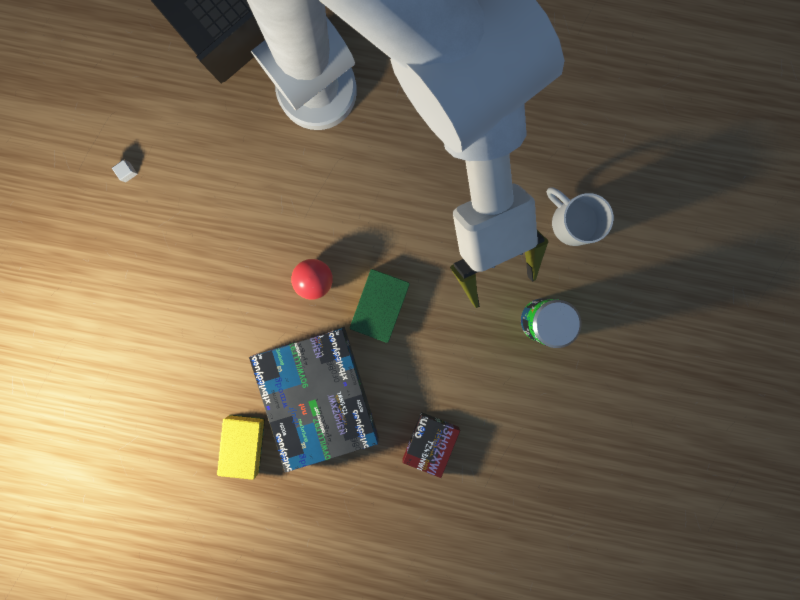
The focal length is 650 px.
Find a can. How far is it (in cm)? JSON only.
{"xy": [551, 322], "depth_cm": 99.2}
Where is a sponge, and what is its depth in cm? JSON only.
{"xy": [241, 447], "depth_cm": 106.9}
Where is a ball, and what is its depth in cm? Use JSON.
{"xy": [312, 279], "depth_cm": 103.3}
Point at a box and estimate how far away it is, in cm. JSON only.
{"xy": [314, 399], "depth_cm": 105.2}
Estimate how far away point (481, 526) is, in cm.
111.1
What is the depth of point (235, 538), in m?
1.111
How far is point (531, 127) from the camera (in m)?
1.094
